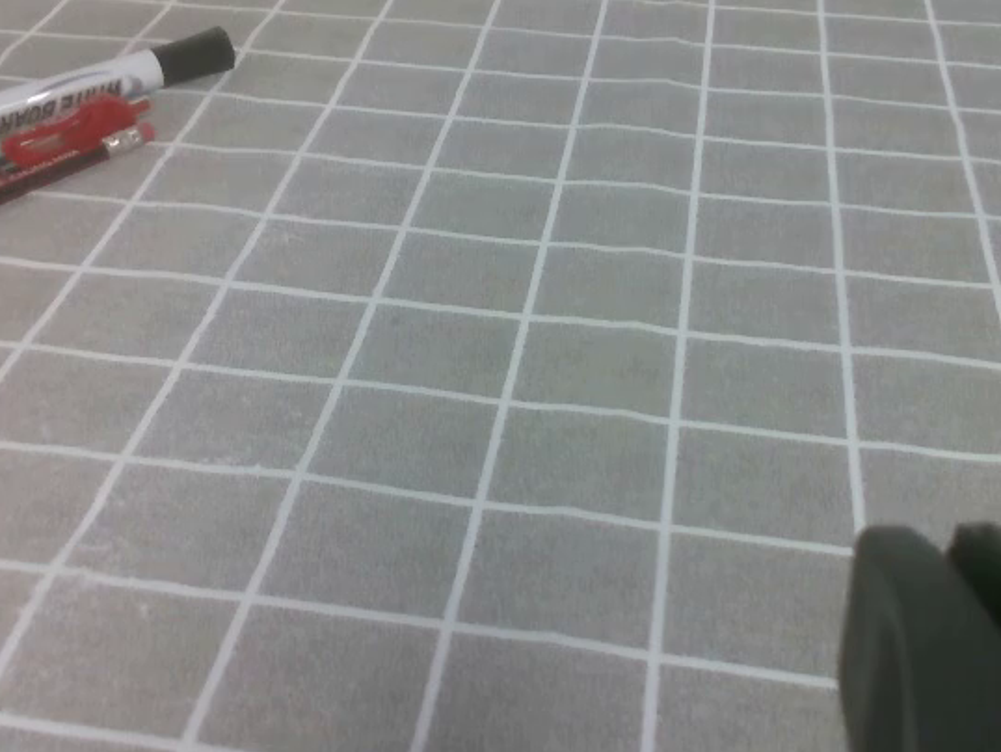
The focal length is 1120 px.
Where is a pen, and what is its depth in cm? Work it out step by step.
Position in the image: (103, 131)
Edge pixels: (24, 133), (46, 185)
Size in pixels = sqrt((46 - 24)^2 + (185 - 133)^2) = 56 px
Actual size ≈ 2.0 cm
Distance from the camera = focal length * actual size / size in pixels = 1120 * 2.0 / 56 = 40.0 cm
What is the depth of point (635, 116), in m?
0.437
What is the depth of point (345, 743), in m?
0.242
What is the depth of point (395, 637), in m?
0.261
